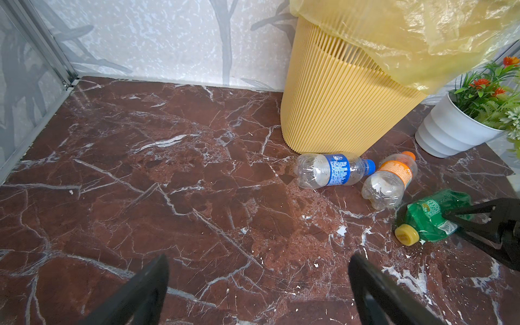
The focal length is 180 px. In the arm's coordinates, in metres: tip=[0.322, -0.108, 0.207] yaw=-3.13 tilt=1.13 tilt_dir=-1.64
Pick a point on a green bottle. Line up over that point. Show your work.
Green bottle: at (425, 225)
Where the gripper would land: (232, 296)
Offset right in the picture: about 0.323 m
Offset up in the picture: about 0.091 m
Picture right, in the arm's axes = (cos(yaw), sin(yaw)) = (cos(-3.13), sin(-3.13)) = (-1.000, -0.012)
Picture up, in the arm's axes = (-sin(yaw), cos(yaw)) = (0.012, -1.000)
Move = offset right * picture right + offset up * picture up = 0.323 * (-1.000, -0.012) + 0.091 * (0.012, -1.000) = (-0.322, -0.095) m
Target = tip + move = (0.322, -0.108) + (-0.322, -0.095) = (0.000, -0.203) m
Distance to move = sqrt((-0.322)^2 + (-0.095)^2) = 0.336 m
Already lined up (within 0.02 m)? 0.336 >= 0.02, so no
